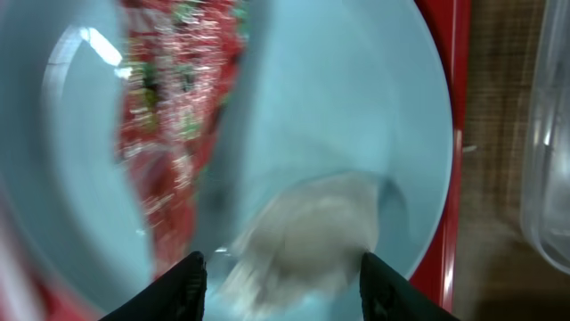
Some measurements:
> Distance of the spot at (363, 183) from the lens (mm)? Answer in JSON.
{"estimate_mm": 132}
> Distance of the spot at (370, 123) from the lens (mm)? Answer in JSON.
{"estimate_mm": 130}
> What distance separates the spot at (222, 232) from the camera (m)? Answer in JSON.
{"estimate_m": 0.144}
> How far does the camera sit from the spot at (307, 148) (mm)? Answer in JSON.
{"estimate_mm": 135}
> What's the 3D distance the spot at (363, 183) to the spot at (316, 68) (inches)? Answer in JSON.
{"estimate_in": 2.2}
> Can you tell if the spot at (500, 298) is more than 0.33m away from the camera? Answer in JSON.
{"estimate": false}
